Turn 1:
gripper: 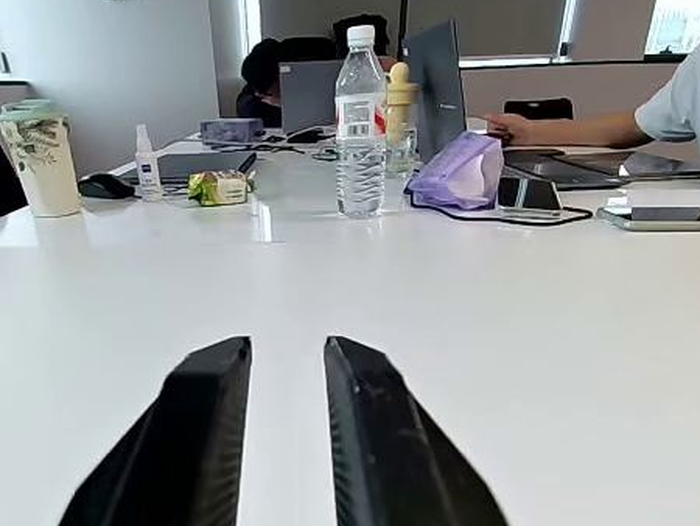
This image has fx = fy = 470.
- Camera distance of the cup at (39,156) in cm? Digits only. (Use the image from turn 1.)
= 64.3
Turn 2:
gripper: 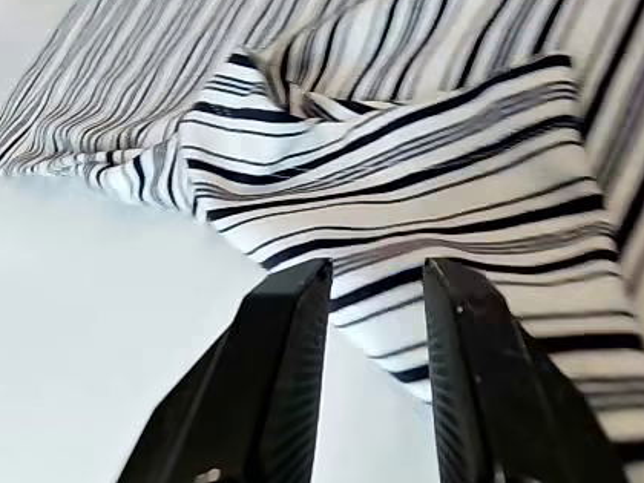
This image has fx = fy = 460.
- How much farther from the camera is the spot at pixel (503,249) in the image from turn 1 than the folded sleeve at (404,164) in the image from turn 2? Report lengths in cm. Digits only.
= 38.4
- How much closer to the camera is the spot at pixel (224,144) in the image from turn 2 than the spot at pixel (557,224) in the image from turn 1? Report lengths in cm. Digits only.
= 42.3
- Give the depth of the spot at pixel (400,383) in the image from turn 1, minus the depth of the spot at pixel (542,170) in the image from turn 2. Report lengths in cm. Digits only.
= -4.6
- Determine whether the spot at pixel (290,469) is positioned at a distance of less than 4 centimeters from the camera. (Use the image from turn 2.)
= No.
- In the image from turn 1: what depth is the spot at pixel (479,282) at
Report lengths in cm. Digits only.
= 43.9
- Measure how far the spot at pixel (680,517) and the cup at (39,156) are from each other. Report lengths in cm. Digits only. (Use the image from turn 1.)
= 76.5
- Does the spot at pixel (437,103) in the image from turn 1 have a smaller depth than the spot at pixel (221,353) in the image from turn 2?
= No.
